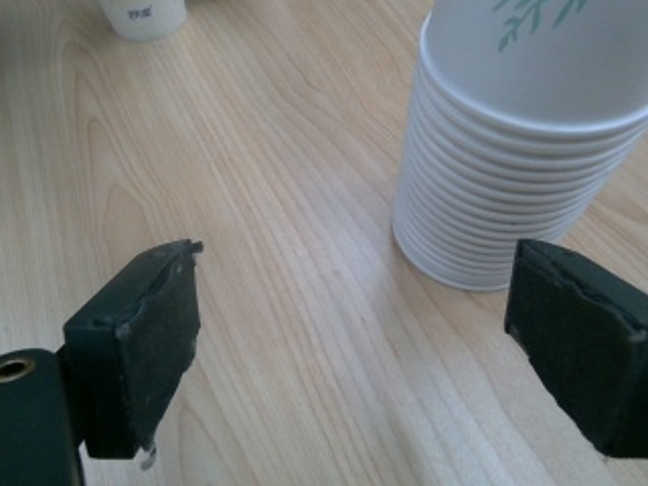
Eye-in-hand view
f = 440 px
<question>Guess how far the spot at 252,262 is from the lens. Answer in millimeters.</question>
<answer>About 206 mm</answer>
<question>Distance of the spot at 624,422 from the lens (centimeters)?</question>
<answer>About 6.7 cm</answer>
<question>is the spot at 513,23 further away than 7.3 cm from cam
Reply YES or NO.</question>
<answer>YES</answer>
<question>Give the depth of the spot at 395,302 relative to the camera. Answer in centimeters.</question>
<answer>About 19.2 cm</answer>
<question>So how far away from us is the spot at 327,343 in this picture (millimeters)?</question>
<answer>About 184 mm</answer>
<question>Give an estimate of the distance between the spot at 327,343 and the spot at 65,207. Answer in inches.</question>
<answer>About 6.2 in</answer>
